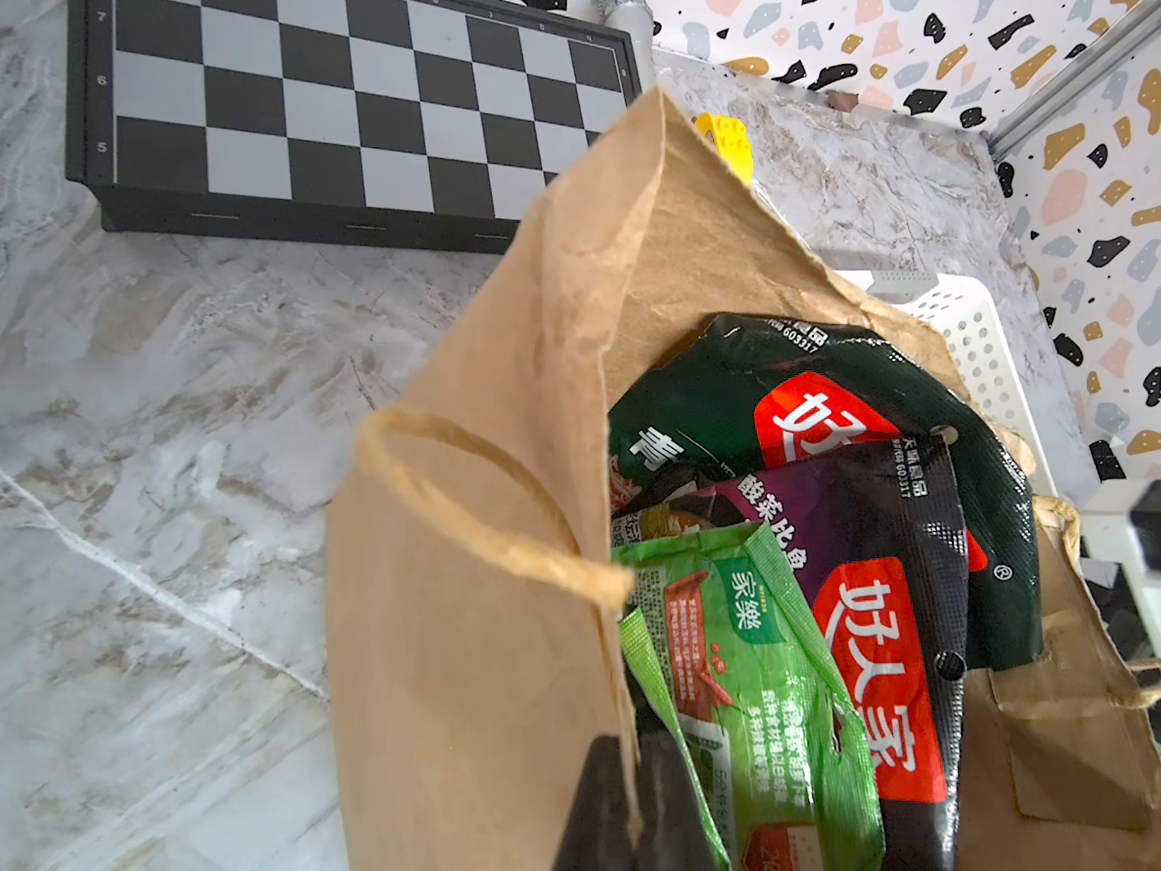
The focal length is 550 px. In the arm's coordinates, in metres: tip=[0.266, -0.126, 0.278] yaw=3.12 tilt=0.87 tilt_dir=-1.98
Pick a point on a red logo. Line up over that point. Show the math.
Red logo: pixel (810, 418)
Going straight down, the gripper lands at: (460, 681)
Error right in the image ≈ 0.099 m
Error up in the image ≈ 0.097 m
Image right, in the arm's axes = (cos(yaw), sin(yaw)) = (cos(3.12), sin(3.12)) = (-1.000, 0.022)
Image up, in the arm's axes = (-sin(yaw), cos(yaw)) = (-0.022, -1.000)
Move = error right × image right + error up × image up = 0.099 × (-1.000, 0.022) + 0.097 × (-0.022, -1.000) = (-0.101, -0.095) m
New position = tip + move = (0.266, -0.126) + (-0.101, -0.095) = (0.165, -0.221) m
Length of the move = √((-0.101)² + (-0.095)²) = 0.139 m
Already lined up (within 0.02 m)? 0.139 ≥ 0.02, so no
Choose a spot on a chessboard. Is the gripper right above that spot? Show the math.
Chessboard: pixel (341, 92)
Going straight down, the gripper lands at: (460, 681)
Error right in the image ≈ -0.109 m
Error up in the image ≈ 0.329 m
Image right, in the arm's axes = (cos(yaw), sin(yaw)) = (cos(3.12), sin(3.12)) = (-1.000, 0.022)
Image up, in the arm's axes = (-sin(yaw), cos(yaw)) = (-0.022, -1.000)
Move = error right × image right + error up × image up = -0.109 × (-1.000, 0.022) + 0.329 × (-0.022, -1.000) = (0.102, -0.331) m
New position = tip + move = (0.266, -0.126) + (0.102, -0.331) = (0.368, -0.457) m
Length of the move = √(0.102² + (-0.331)²) = 0.346 m
Lined up (within 0.02 m)? 0.346 ≥ 0.02, so no
